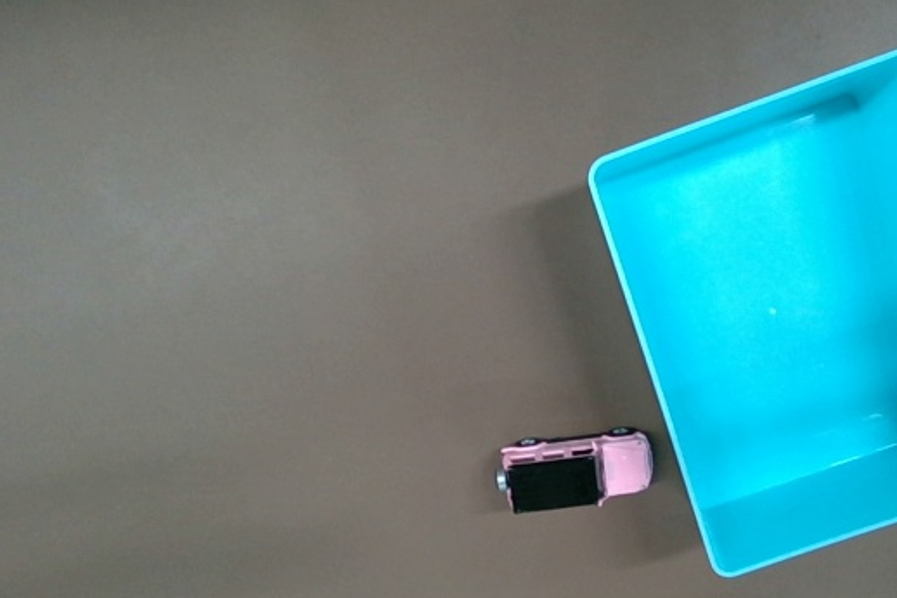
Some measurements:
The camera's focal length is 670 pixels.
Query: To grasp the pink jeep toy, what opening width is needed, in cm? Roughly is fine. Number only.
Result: 6
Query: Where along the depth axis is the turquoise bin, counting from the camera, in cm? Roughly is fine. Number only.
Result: 55
